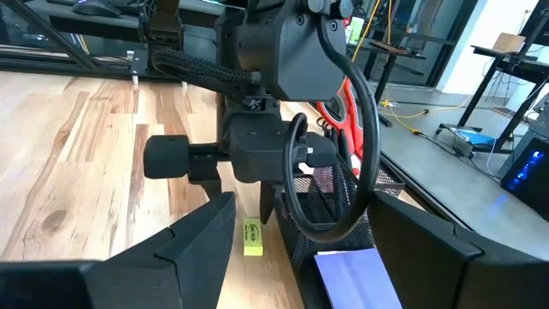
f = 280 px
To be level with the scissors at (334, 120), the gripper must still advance 19.8 cm.
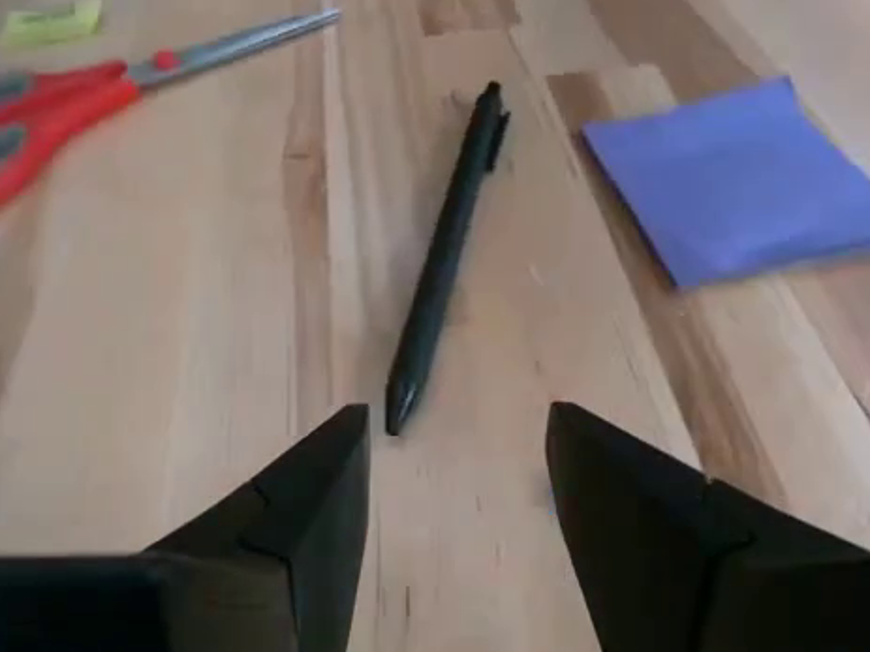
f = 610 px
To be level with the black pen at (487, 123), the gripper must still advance 13.0 cm.
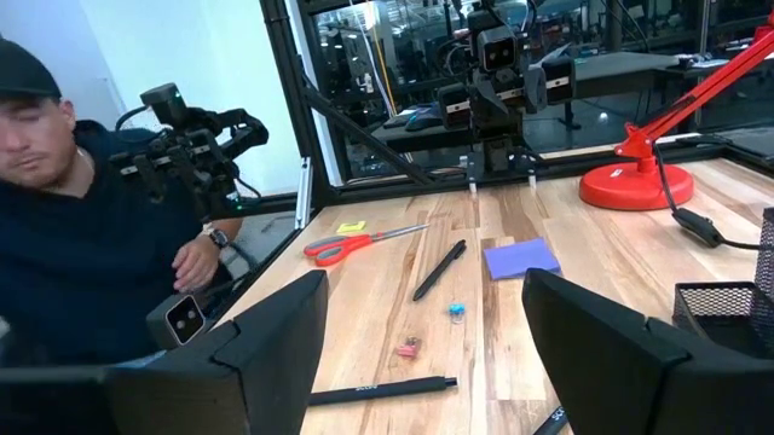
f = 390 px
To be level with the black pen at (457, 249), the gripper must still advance 37.8 cm.
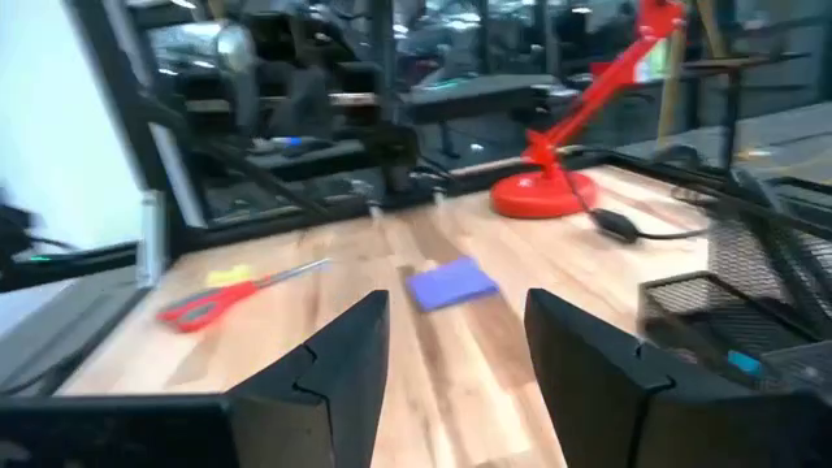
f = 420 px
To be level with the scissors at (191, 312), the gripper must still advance 29.0 cm.
